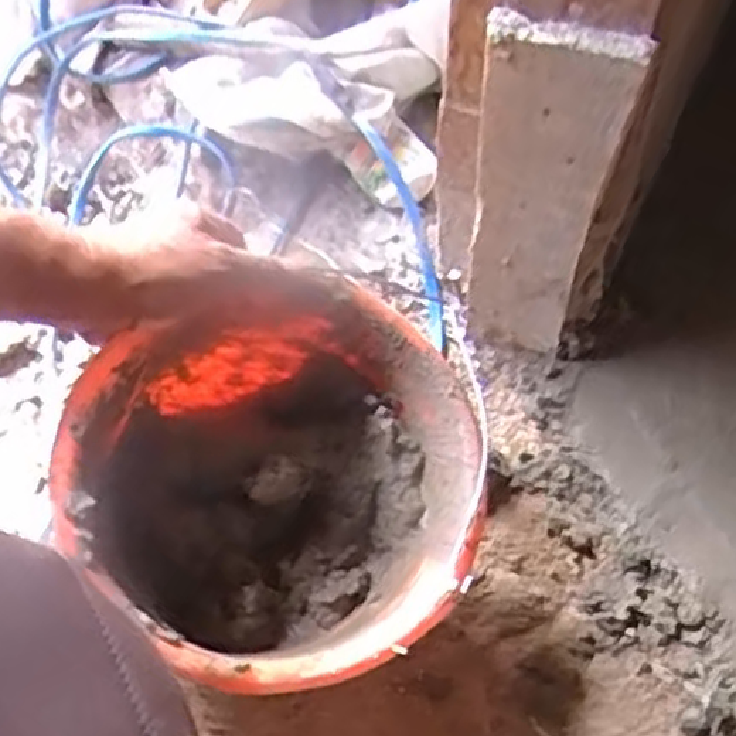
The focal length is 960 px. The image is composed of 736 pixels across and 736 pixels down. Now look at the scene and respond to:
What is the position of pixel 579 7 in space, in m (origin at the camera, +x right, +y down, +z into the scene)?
(0.117, -0.199, 0.541)

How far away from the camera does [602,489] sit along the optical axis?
27.56 inches

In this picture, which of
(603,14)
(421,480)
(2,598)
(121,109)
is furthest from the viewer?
(121,109)

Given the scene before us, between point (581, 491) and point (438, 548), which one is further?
point (581, 491)

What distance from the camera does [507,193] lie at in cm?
65.2

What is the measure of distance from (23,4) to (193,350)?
49.5 centimetres

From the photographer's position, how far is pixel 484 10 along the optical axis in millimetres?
575

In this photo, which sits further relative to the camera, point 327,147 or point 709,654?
point 327,147

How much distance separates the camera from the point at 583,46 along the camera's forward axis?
540 mm

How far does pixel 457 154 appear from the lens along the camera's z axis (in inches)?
26.60

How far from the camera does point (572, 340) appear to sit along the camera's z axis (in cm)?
73.5

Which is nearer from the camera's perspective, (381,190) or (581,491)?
(581,491)

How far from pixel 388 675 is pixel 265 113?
46.8 centimetres

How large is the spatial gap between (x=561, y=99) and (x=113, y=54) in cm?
51.9

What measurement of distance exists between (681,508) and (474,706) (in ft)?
0.68

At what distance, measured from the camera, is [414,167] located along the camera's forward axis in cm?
82.6

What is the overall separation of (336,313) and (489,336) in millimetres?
197

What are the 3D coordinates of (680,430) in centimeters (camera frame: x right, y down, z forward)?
(23.1, 4.7, 70.4)

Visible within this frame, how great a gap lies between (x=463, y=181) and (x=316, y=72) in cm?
18.2

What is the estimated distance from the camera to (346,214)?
855mm

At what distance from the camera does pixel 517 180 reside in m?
0.64

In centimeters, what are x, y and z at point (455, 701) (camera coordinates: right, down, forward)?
(5.7, 22.0, 62.1)

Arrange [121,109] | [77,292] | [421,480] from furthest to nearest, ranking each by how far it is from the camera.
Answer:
[121,109]
[421,480]
[77,292]
